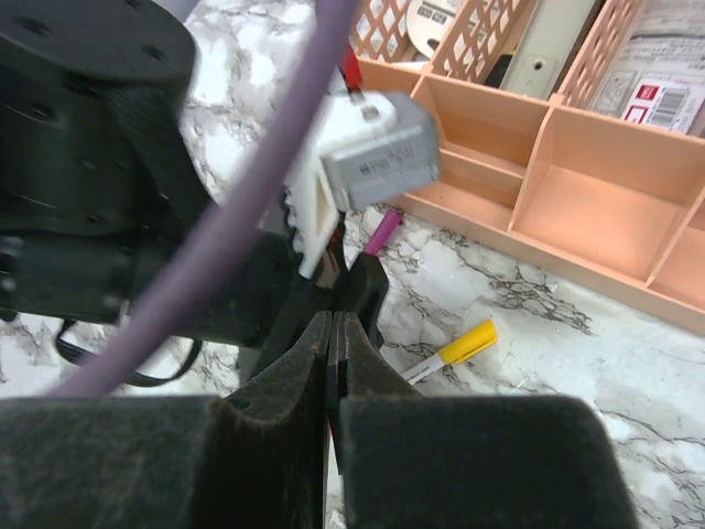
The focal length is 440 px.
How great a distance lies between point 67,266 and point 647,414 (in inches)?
11.85

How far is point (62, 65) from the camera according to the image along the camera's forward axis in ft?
0.328

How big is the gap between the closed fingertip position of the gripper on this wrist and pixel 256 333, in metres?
0.055

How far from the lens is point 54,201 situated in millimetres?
128

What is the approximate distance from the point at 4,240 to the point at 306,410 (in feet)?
0.446

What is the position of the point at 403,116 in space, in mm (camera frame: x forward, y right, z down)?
(147, 17, -51)

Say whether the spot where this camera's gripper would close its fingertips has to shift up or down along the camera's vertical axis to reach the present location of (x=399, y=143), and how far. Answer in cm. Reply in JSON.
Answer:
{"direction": "up", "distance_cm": 5.9}

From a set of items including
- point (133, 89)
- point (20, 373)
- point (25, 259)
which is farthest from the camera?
point (20, 373)

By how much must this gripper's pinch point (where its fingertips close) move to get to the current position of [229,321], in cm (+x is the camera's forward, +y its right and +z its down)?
(3.2, -4.5, 0.5)

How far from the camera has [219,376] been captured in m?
0.363

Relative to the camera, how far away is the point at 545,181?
282 mm

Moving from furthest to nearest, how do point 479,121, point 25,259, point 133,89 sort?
point 479,121 > point 25,259 > point 133,89

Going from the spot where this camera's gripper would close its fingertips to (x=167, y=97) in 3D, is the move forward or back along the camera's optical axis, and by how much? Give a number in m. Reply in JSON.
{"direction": "back", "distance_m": 0.031}

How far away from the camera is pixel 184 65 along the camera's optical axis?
122 mm

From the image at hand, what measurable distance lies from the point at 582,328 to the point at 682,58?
18.7 cm

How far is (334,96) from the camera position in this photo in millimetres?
168

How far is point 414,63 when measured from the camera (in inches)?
13.62

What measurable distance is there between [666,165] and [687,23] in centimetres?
13.7

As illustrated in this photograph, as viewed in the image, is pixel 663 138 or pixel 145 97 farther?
pixel 663 138

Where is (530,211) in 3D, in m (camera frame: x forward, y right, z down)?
(0.280, 0.114, -0.036)

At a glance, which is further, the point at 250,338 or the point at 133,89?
the point at 250,338

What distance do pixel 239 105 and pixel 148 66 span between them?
358 mm

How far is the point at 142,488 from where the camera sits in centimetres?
3.0

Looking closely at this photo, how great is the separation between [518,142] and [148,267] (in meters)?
0.232

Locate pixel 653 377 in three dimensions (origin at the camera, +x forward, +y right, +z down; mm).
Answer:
(253, 177, 65)

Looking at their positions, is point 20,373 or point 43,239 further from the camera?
point 20,373

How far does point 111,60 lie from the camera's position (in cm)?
10.8
